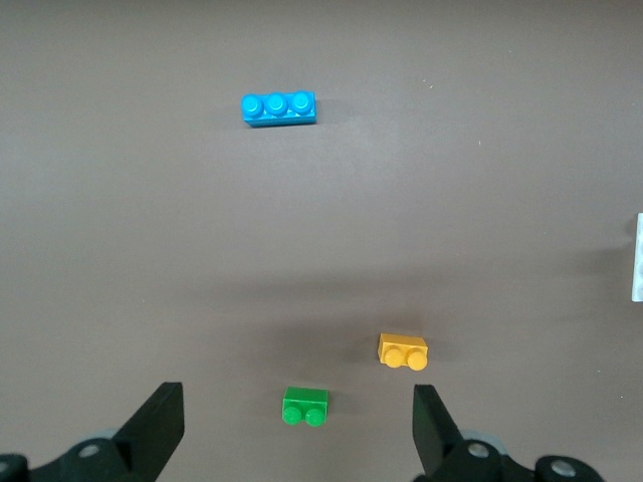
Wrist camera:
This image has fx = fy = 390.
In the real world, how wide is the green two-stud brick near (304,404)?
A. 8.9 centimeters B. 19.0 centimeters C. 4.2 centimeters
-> C. 4.2 centimeters
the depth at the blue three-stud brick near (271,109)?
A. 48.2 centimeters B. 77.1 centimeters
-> A. 48.2 centimeters
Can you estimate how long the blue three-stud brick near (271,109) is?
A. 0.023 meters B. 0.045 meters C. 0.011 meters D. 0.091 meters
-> D. 0.091 meters
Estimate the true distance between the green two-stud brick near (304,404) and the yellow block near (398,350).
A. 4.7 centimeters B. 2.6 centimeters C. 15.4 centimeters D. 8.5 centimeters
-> C. 15.4 centimeters
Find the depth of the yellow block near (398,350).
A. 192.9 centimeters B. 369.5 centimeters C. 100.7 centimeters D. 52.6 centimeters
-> D. 52.6 centimeters
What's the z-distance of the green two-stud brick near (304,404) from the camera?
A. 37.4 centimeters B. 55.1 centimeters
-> B. 55.1 centimeters
